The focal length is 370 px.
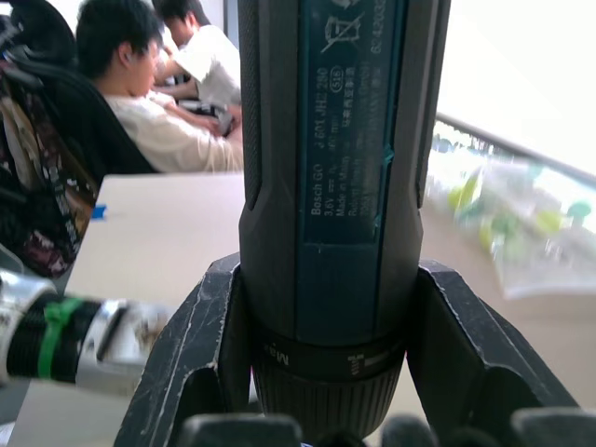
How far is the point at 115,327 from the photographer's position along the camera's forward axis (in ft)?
0.738

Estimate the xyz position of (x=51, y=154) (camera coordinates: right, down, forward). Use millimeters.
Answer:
(-596, -165, 865)

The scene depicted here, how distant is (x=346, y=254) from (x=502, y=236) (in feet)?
1.548

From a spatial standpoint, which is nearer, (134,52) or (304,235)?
(304,235)

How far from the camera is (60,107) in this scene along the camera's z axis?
2.704 feet

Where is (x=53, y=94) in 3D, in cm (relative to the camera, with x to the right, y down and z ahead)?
(-55.6, -29.0, 81.3)

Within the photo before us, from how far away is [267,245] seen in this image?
0.066 metres

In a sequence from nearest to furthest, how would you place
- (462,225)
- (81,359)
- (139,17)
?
1. (81,359)
2. (462,225)
3. (139,17)

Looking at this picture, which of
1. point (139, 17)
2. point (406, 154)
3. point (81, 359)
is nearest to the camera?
point (406, 154)

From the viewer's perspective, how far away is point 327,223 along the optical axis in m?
0.061

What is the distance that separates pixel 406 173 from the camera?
6.1 centimetres

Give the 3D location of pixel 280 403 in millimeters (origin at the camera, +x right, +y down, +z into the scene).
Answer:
(-4, 41, 82)

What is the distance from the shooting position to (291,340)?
0.071 metres

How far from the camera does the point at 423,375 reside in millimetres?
76

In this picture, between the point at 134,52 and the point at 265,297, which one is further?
the point at 134,52

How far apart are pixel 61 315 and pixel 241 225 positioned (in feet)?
0.667

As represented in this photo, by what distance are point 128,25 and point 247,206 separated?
0.994 m

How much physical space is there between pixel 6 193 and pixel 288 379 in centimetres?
108.7

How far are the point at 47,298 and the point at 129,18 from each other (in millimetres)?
856

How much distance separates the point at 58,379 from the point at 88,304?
0.148 ft

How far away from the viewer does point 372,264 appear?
6.4 centimetres

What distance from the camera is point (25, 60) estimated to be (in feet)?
2.632

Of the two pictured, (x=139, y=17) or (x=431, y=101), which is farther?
(x=139, y=17)
